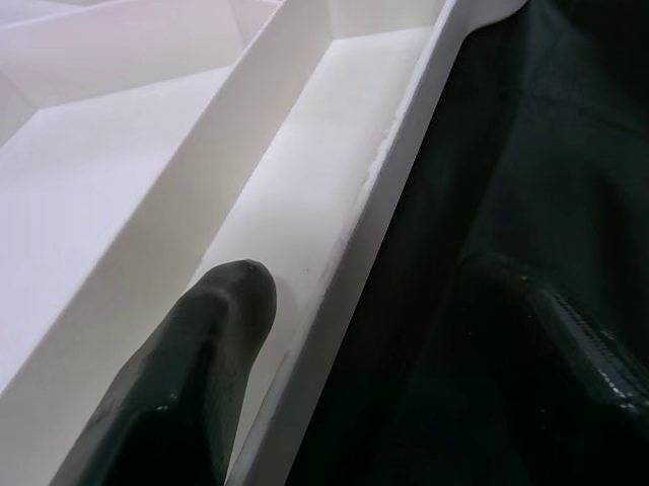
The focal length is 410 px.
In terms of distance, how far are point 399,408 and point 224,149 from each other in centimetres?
10.1

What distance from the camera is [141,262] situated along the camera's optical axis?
4.33 inches

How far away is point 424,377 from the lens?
94 mm

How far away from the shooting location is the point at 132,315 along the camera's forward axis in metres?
0.109

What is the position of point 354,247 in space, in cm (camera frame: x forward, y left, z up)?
(9.6, -0.6, -0.1)

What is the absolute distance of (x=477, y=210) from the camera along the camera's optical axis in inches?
4.68

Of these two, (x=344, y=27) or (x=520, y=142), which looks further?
(x=344, y=27)

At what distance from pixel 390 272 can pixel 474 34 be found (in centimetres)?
10.9

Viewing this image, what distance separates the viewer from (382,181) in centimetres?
10.7

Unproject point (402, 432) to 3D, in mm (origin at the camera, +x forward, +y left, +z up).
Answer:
(90, -16, -42)

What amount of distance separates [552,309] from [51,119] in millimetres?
266

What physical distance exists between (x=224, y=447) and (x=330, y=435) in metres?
0.038

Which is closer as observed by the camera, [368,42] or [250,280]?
[250,280]

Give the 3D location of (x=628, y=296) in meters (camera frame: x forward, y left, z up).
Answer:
(0.086, -0.063, -0.011)

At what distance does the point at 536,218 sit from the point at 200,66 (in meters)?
0.172

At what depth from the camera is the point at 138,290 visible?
0.110m

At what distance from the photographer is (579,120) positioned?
12.7 centimetres

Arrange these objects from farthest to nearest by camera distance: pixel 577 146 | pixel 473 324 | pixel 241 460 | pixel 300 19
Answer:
1. pixel 300 19
2. pixel 577 146
3. pixel 473 324
4. pixel 241 460

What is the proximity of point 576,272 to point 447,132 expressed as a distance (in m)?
0.064

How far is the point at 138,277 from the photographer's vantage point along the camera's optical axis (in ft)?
0.359

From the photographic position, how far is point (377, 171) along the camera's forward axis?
0.104m

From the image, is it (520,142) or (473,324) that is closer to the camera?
(473,324)

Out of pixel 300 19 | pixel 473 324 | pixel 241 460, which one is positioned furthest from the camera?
pixel 300 19
